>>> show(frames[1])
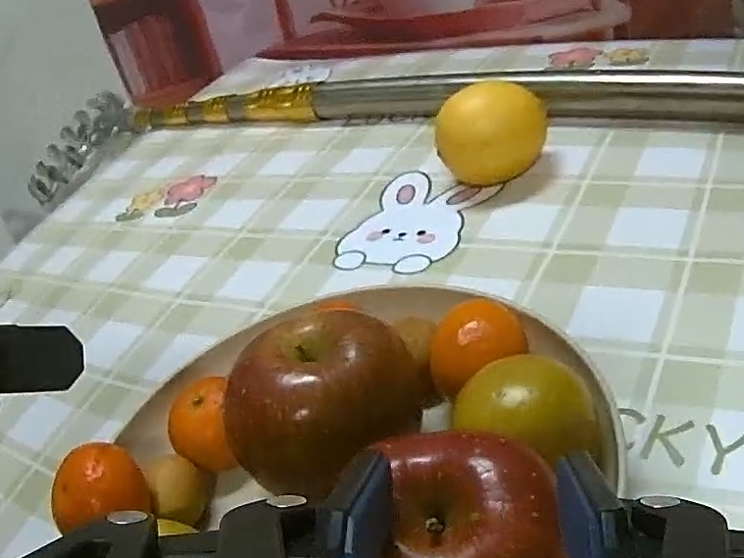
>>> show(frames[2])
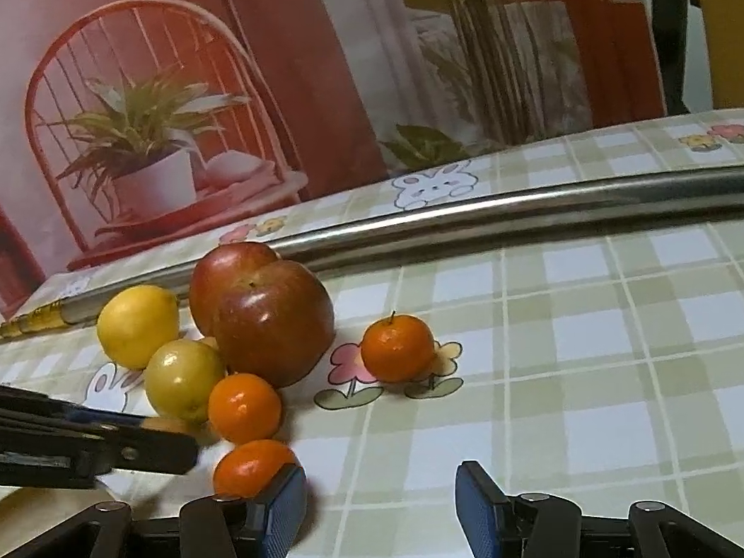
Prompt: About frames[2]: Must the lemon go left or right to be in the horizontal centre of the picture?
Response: right

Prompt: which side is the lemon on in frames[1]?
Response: right

